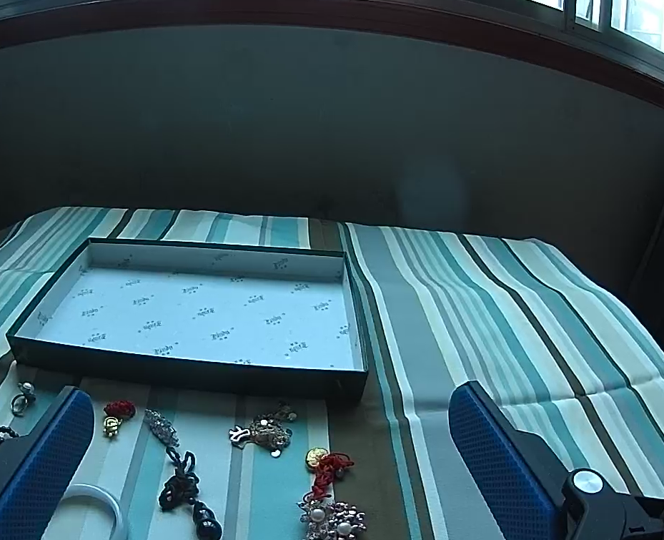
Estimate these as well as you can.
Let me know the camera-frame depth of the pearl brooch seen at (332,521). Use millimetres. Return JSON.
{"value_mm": 254}
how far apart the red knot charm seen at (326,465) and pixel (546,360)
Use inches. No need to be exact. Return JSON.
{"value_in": 11}
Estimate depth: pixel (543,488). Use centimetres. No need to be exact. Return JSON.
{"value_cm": 7}
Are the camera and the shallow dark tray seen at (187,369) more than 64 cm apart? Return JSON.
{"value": false}
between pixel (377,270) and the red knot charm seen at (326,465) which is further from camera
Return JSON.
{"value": "pixel (377,270)"}
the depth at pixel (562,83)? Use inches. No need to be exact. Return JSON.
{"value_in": 35}
